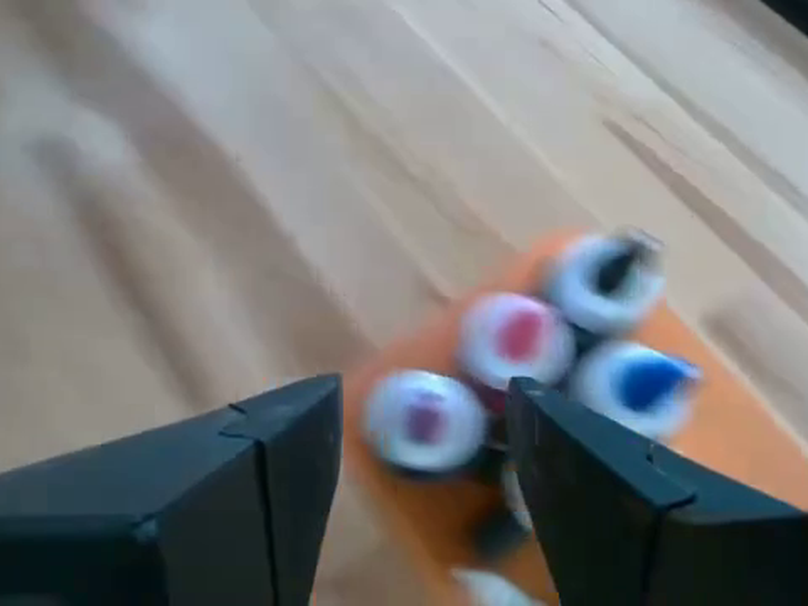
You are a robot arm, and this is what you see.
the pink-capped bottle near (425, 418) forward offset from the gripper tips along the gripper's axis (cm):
3.6
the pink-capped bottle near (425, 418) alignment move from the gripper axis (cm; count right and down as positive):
0.1, 2.8
